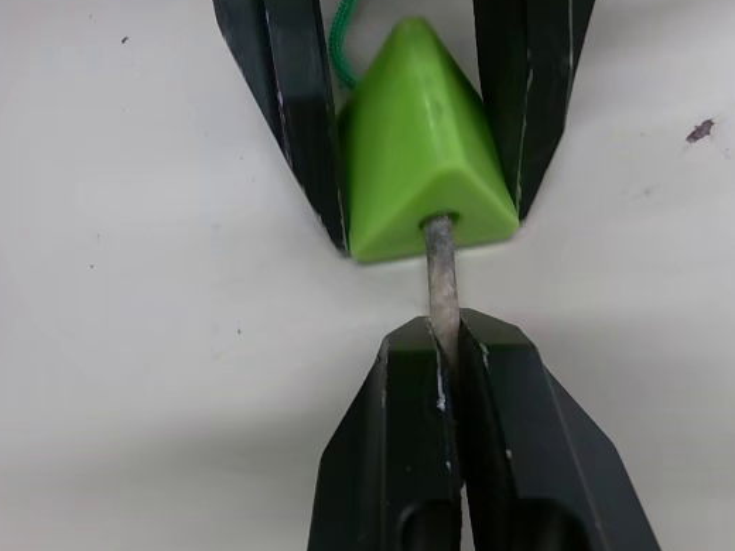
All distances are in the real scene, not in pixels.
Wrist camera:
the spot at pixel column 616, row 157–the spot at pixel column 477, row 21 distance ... 4 centimetres
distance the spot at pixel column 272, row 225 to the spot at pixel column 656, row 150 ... 8 centimetres
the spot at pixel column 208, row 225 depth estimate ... 11 centimetres
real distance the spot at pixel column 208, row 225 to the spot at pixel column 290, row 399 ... 4 centimetres
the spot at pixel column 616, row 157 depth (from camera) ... 11 centimetres
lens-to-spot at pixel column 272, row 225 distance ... 11 centimetres
